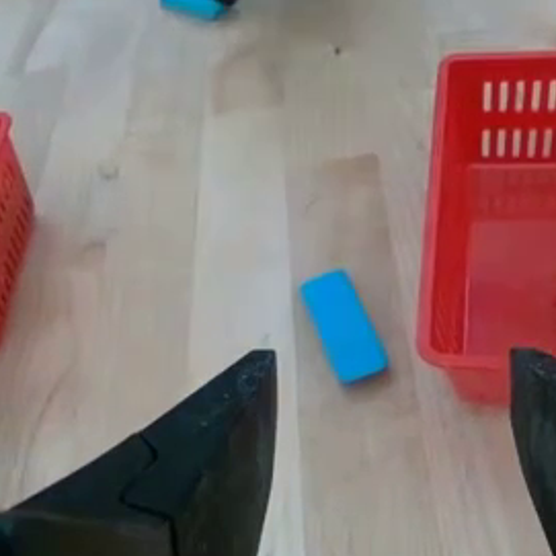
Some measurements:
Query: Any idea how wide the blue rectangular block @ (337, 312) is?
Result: Somewhere near 0.022 m.
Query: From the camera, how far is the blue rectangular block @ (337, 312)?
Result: 0.277 m or so.
